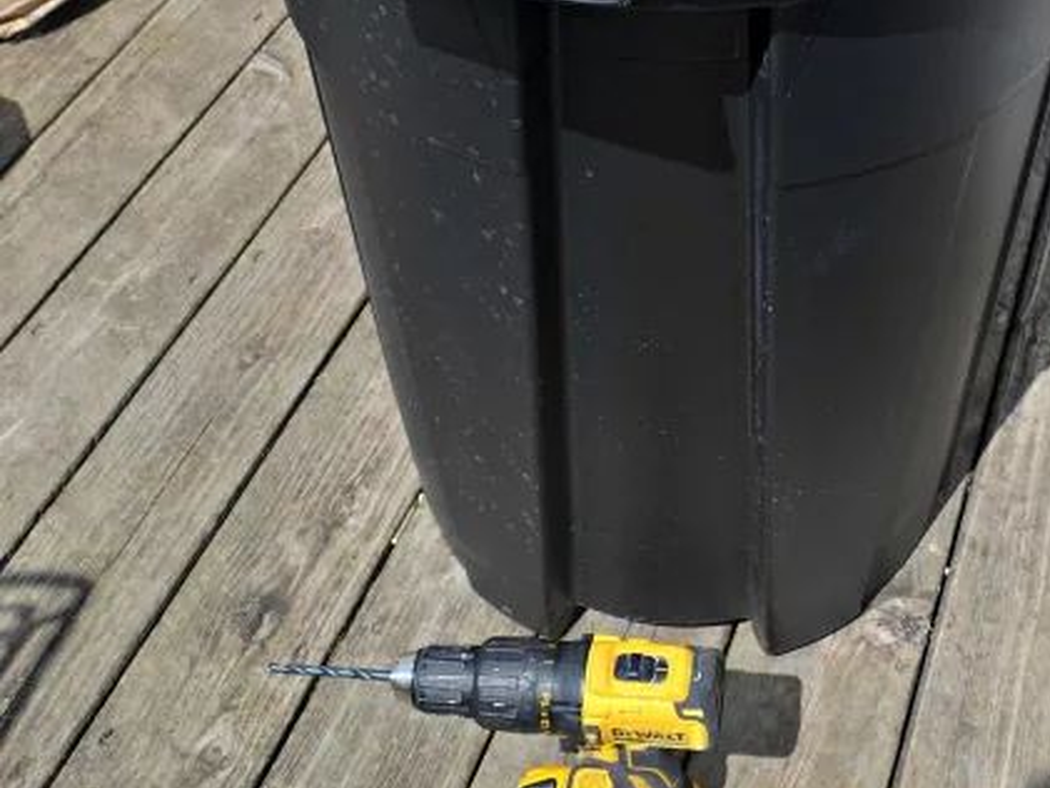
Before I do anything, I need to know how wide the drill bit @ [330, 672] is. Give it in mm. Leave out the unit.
9
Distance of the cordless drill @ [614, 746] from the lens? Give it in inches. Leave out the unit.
54.6
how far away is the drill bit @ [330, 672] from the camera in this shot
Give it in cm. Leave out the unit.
137.4
